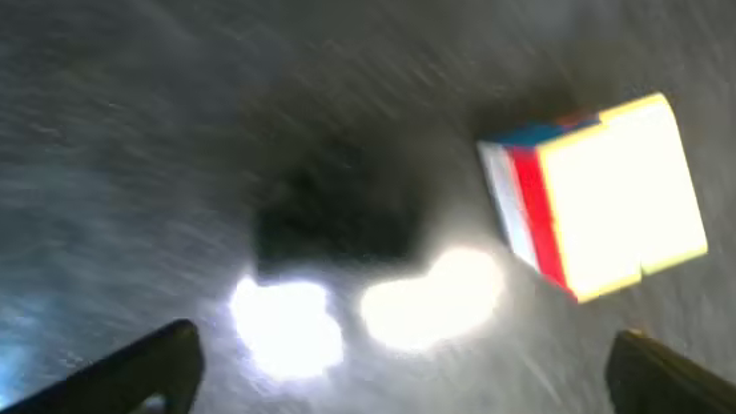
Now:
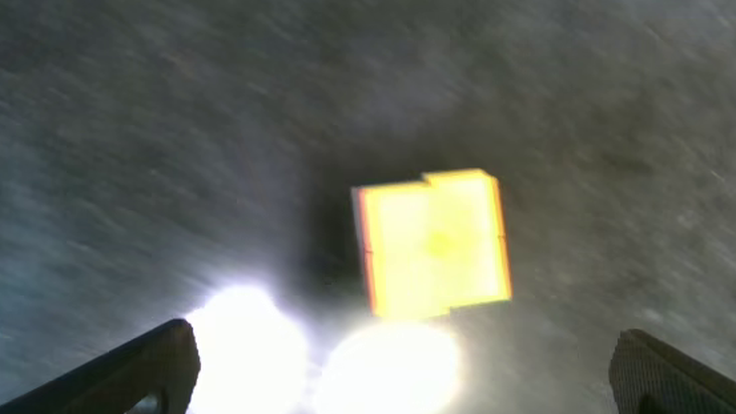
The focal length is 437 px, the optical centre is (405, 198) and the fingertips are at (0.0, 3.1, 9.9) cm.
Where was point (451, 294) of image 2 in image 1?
[649, 256]
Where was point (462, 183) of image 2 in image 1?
[642, 114]
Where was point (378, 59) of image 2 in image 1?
out of view
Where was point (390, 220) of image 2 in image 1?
[562, 178]
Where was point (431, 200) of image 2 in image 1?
[606, 143]
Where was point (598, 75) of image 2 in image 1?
out of view
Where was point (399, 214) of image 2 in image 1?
[578, 170]
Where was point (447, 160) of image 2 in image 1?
[572, 87]
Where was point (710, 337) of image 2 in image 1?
out of view
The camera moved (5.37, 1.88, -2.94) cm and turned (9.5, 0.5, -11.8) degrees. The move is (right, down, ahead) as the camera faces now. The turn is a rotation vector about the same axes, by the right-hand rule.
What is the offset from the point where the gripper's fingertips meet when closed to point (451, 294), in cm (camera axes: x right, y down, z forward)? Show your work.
In image 1: (649, 256)
Lens distortion: small
With the camera's turn undone = (649, 256) rotated by (-9.5, -0.5, 11.8) degrees = (630, 382)
Parallax in x = 630 - 451 = 179 px
Pixels from centre = 630 - 405 = 225 px
Depth = (focal length * move right - pixels from centre * move ahead) / parallax = (437 * 5.37 - 225 * (-2.94)) / 179 = (2346.69 - (-661.5)) / 179 = 3008.19 / 179 = 16.8 cm
Right of the camera = (x - centre x) * depth / focal length = (451 - 405) * 16.8 / 437 = 1.8 cm
Down from the camera = (y - centre y) * depth / focal length = (294 - 198) * 16.8 / 437 = 3.7 cm
Offset = (right, down, depth) - fingertips = (1.8, 3.7, 16.8) - (0.0, 3.1, 9.9) = (1.8, 0.6, 6.9) cm
If I closed now, would that point be between the fingertips? no
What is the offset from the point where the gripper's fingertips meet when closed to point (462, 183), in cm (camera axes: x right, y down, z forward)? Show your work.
In image 1: (642, 114)
Lens distortion: small
With the camera's turn undone = (642, 114) rotated by (-9.5, -0.5, 11.8) degrees = (640, 236)
Parallax in x = 640 - 462 = 178 px
Pixels from centre = 640 - 405 = 235 px
Depth = (focal length * move right - pixels from centre * move ahead) / parallax = (437 * 5.37 - 235 * (-2.94)) / 178 = (2346.69 - (-690.9)) / 178 = 3037.59 / 178 = 17.1 cm
Right of the camera = (x - centre x) * depth / focal length = (462 - 405) * 17.1 / 437 = 2.2 cm
Down from the camera = (y - centre y) * depth / focal length = (183 - 198) * 17.1 / 437 = -0.6 cm
Offset = (right, down, depth) - fingertips = (2.2, -0.6, 17.1) - (0.0, 3.1, 9.9) = (2.2, -3.7, 7.2) cm
If I closed now, would that point be between the fingertips? no
